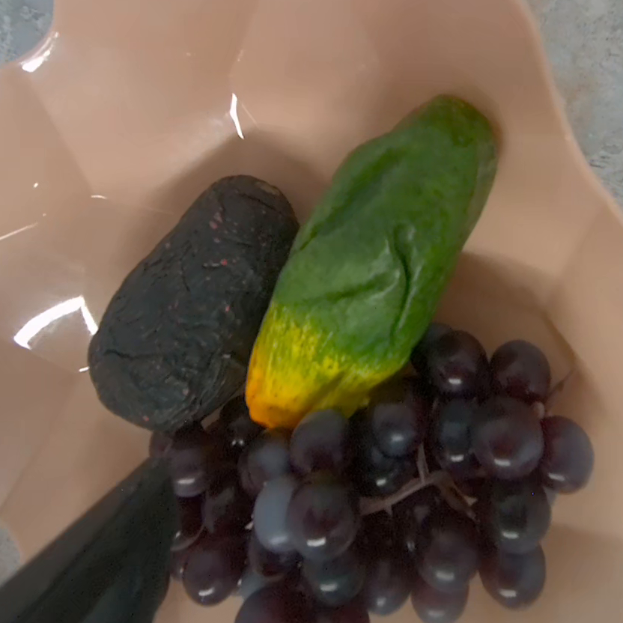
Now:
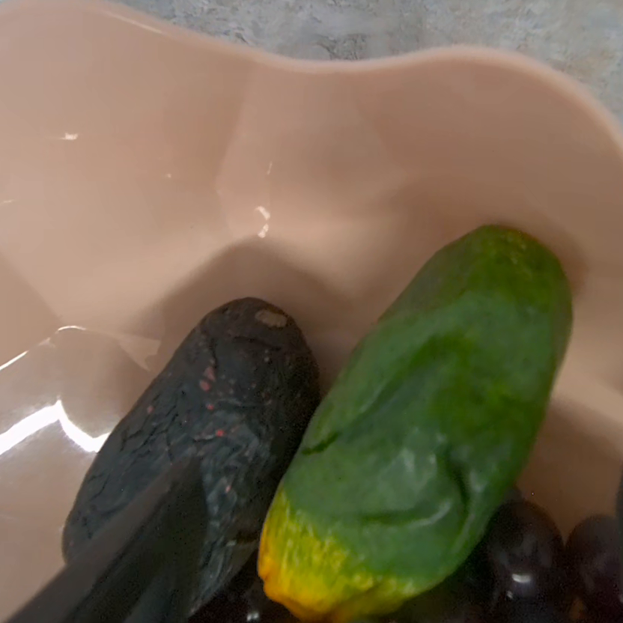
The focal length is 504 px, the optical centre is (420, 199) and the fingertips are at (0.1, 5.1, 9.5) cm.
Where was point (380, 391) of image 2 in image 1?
[351, 189]
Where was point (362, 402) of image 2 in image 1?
[337, 199]
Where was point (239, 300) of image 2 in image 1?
[241, 175]
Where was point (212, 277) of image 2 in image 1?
[218, 160]
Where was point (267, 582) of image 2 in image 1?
[253, 399]
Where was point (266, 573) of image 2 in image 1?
[253, 388]
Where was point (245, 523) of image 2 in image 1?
[239, 343]
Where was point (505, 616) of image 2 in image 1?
[440, 407]
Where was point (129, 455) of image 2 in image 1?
[150, 278]
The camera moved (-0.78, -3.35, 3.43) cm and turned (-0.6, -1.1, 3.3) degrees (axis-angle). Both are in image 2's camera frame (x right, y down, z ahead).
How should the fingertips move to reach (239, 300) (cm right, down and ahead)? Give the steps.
Match in image 1: (241, 175)
Lens distortion: small
Corrected for the turn = (241, 175) rotated by (0.6, 1.1, -3.3) degrees = (251, 180)
Disparity in y = 180 - 300 = -120 px
Pixels from centre = 180 - 199 = -19 px
Depth = (focal length * move down - pixels from centre * move ahead) / disparity = (504 * (-3.35) - (-19) * 3.43) / (-120) = (-1688.4 - (-65.17)) / (-120) = -1623.23 / (-120) = 13.5 cm
Right of the camera: about -4.8 cm
Down from the camera: about 2.5 cm
From the fingertips = (right, down, depth) - fingertips = (-4.8, 2.5, 13.5) - (0.1, 5.1, 9.5) = (-4.9, -2.6, 4.0) cm
If I closed now, would that point be between the fingertips? no
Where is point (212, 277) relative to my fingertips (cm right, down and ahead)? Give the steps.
Match in image 1: (218, 160)
Lens distortion: small
Corrected for the turn = (218, 160) rotated by (0.6, 1.1, -3.3) degrees = (227, 166)
Disparity in y = 166 - 277 = -111 px
Pixels from centre = 166 - 199 = -33 px
Depth = (focal length * move down - pixels from centre * move ahead) / disparity = (504 * (-3.35) - (-33) * 3.43) / (-111) = (-1688.4 - (-113.19)) / (-111) = -1575.21 / (-111) = 14.2 cm
Right of the camera: about -5.8 cm
Down from the camera: about 2.0 cm
From the fingertips = (right, down, depth) - fingertips = (-5.8, 2.0, 14.2) - (0.1, 5.1, 9.5) = (-5.9, -3.1, 4.7) cm
If I closed now, would that point be between the fingertips? no
